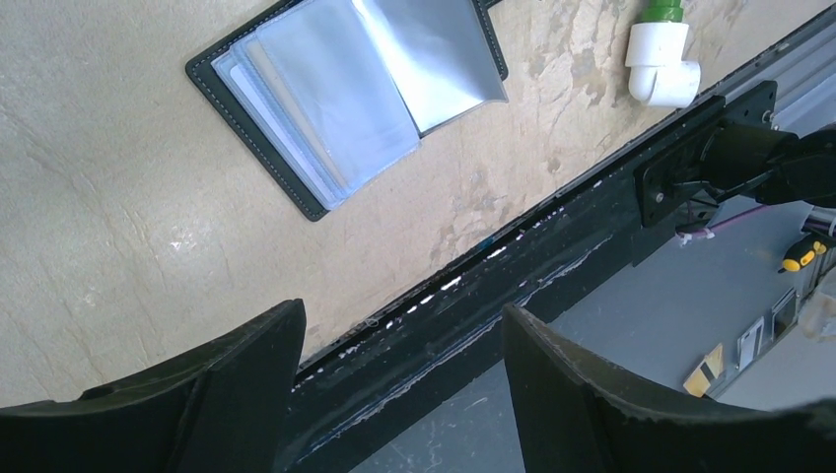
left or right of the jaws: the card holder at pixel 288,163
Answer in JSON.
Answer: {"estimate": "left"}
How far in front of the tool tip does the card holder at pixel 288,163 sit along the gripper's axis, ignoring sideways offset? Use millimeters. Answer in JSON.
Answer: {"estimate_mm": 102}
